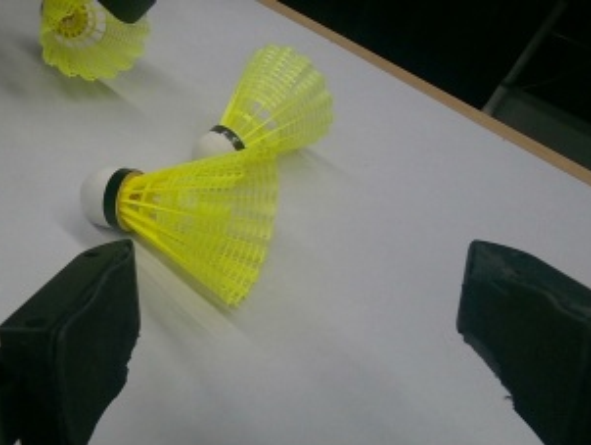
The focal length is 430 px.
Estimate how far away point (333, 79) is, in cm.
37.8
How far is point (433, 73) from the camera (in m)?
1.599
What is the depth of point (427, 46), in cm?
153.8
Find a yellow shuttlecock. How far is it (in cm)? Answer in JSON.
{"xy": [278, 116], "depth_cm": 23.1}
